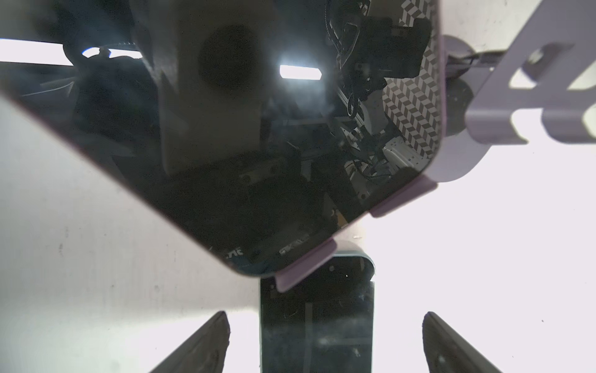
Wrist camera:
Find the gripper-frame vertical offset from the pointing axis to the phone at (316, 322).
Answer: Down by 4.3 centimeters.
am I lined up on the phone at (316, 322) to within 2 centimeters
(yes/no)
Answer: No.
